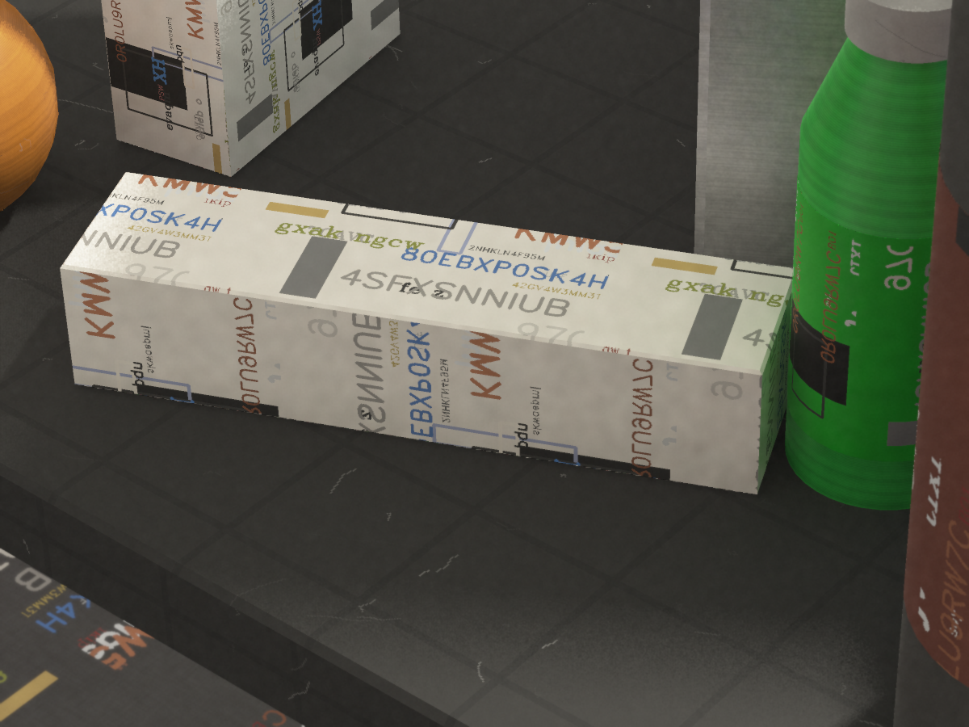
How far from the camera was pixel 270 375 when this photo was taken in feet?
2.49

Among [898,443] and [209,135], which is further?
[209,135]

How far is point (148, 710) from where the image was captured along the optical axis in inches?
72.93

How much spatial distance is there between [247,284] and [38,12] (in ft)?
0.71

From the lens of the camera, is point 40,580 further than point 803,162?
Yes

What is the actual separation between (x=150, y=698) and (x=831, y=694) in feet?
4.00

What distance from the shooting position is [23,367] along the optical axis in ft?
2.58

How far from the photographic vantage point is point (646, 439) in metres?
0.74

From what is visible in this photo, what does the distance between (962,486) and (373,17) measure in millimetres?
347

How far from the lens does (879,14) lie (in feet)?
2.18

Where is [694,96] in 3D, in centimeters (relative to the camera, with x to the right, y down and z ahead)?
(6.1, -7.8, 88.4)

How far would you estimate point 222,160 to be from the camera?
33.56 inches

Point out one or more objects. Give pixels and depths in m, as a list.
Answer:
- box [434,329]: 0.735 m

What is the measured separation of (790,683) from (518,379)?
10.5 cm

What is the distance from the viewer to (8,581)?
1951 mm

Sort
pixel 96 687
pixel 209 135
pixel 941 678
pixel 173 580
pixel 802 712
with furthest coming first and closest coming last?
pixel 96 687 > pixel 209 135 > pixel 173 580 > pixel 802 712 > pixel 941 678

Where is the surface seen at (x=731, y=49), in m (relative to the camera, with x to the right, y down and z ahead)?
(0.060, -0.077, 0.743)

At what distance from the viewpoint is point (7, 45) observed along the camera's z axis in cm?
80.7
